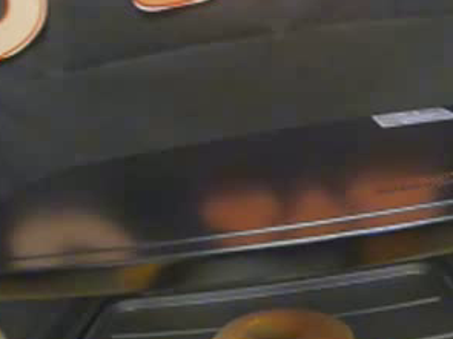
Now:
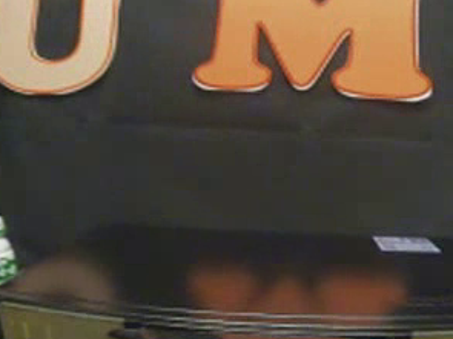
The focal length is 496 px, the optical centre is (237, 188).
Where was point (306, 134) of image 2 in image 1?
[279, 33]
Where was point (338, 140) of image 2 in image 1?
[316, 31]
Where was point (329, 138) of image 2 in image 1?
[306, 32]
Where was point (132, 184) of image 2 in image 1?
[106, 131]
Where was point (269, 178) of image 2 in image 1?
[248, 90]
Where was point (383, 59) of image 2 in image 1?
out of view
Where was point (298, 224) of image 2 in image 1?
[295, 133]
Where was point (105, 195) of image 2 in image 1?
[81, 150]
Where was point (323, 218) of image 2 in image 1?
[319, 121]
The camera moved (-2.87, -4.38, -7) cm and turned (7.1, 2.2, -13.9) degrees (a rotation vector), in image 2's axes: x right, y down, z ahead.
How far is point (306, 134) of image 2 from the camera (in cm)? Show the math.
In image 1: (279, 33)
Lens distortion: too large to triangulate
Depth ≈ 65.2 cm
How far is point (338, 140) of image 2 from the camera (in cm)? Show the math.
In image 1: (316, 31)
Lens distortion: too large to triangulate
Depth ≈ 64.8 cm
